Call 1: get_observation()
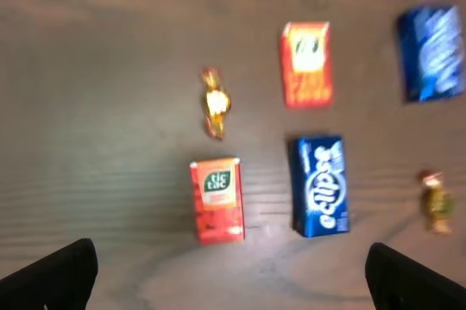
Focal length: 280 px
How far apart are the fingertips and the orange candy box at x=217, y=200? 11.5 centimeters.
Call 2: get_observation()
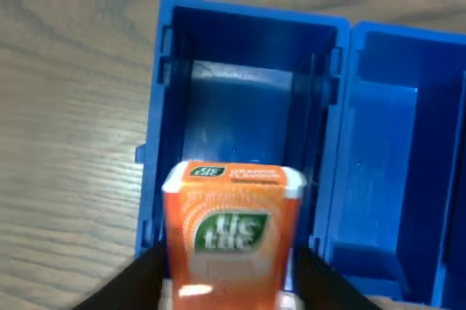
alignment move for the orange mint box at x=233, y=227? Right: 0.3 centimeters, then up: 2.1 centimeters.
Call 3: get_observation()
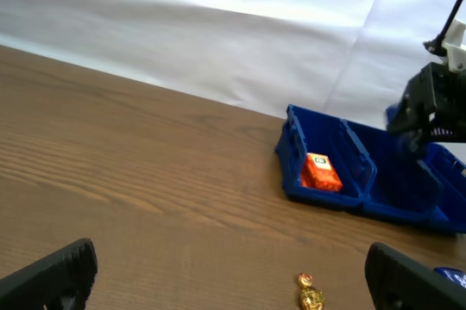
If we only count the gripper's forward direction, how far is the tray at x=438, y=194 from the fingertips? 26.1 centimeters.
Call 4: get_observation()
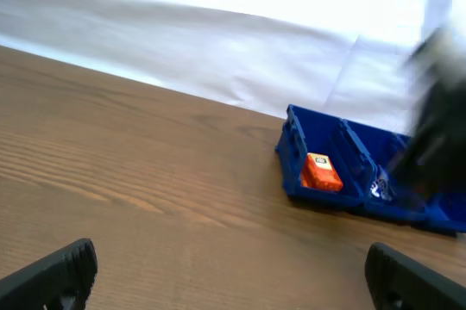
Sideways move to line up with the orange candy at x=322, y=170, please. Right: 11.8 centimeters.
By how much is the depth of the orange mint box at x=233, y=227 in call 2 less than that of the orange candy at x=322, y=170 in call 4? 31.4 centimeters.
